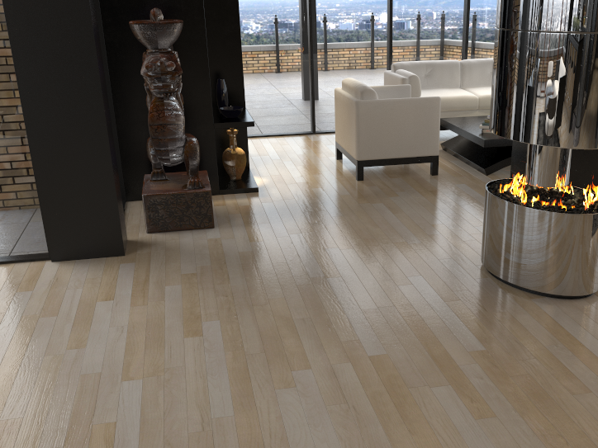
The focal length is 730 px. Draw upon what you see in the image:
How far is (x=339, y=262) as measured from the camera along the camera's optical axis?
4.90 meters

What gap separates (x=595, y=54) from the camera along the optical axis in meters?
3.74

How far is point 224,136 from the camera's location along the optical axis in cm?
729

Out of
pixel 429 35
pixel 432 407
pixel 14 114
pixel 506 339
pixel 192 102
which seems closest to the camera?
pixel 432 407

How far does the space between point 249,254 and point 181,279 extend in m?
0.58

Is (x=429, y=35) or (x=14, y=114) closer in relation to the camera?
(x=14, y=114)

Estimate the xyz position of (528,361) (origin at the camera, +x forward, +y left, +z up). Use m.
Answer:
(3.49, -1.13, -0.68)

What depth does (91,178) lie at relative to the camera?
5000 millimetres

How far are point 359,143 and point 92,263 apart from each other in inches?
113

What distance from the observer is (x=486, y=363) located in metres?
3.49

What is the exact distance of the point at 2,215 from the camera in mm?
5078

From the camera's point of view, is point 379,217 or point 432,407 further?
point 379,217

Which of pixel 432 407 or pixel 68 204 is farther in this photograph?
pixel 68 204

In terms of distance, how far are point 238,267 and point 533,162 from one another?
2000 mm

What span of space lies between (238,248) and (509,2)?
7.95 feet

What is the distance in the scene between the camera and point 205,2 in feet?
22.7

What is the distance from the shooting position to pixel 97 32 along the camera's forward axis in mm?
5012

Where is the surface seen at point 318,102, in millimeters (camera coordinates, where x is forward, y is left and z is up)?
(9228, -248, 1496)

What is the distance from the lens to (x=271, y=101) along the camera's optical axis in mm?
9132

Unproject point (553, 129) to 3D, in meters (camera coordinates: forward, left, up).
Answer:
(3.94, -1.38, 0.51)

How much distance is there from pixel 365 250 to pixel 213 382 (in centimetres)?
198

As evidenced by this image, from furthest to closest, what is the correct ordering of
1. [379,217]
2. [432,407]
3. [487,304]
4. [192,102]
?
[192,102], [379,217], [487,304], [432,407]

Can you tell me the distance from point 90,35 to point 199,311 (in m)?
1.89
